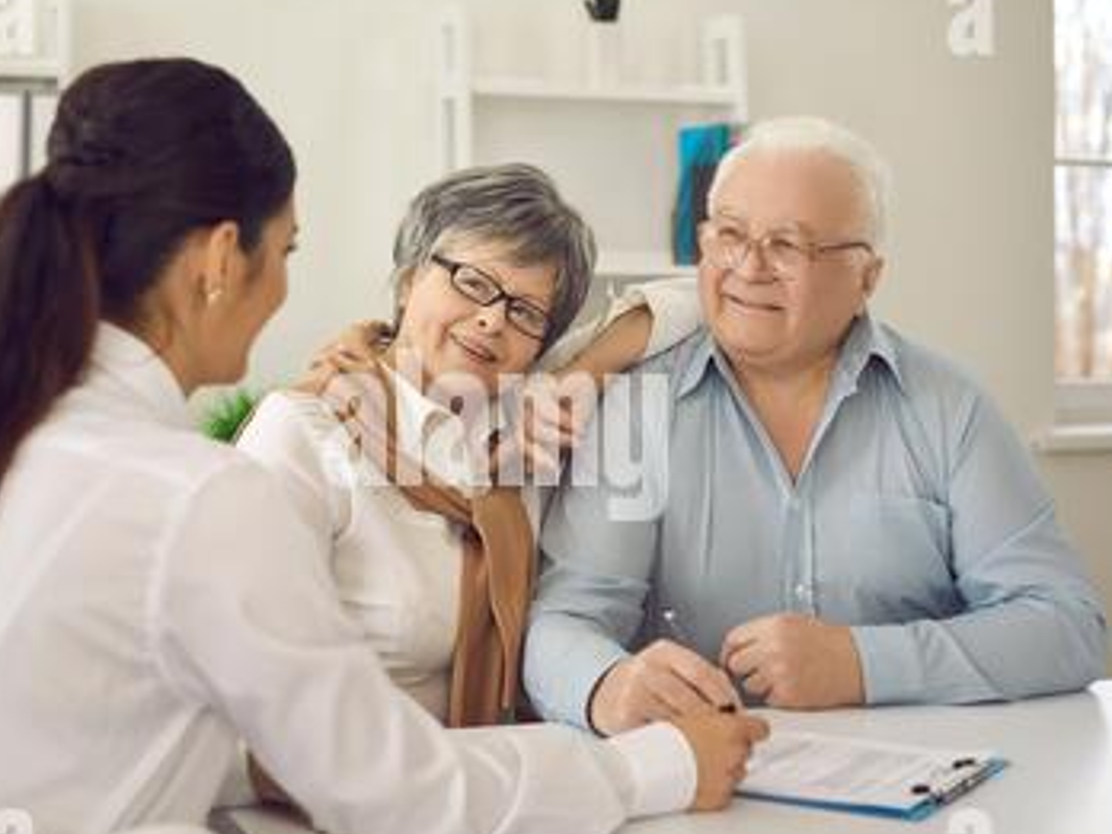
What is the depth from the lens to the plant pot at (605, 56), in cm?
374.6
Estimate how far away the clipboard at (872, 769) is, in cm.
149.7
